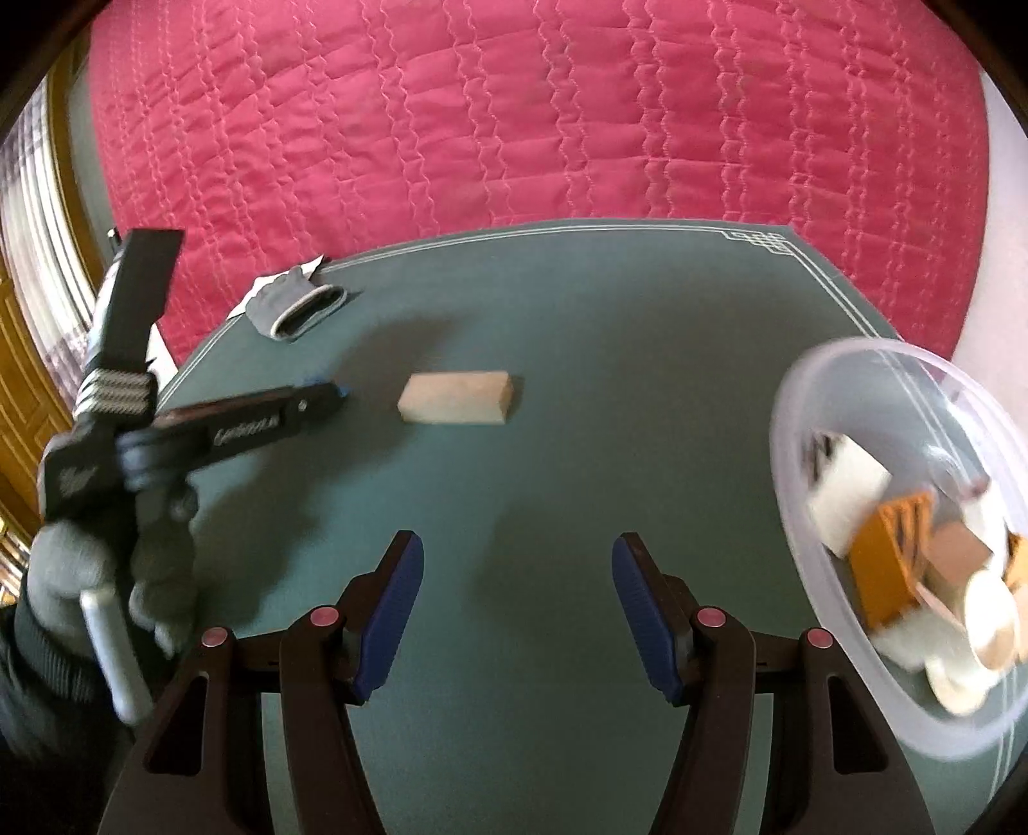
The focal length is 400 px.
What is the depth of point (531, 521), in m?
0.163
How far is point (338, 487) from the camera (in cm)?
19.4
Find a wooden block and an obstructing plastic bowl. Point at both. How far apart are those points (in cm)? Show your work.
Wooden block: at (466, 395), depth ≈ 20.6 cm
Obstructing plastic bowl: at (851, 381), depth ≈ 15.6 cm
Offset in the image plane ≈ 20.9 cm
Depth offset = 20.6 − 15.6 = 5.0 cm
Straight-line distance = √(offset in the image plane² + depth offset²) = √(20.9² + 5.0²) = 21.5 cm
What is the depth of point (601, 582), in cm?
13.9
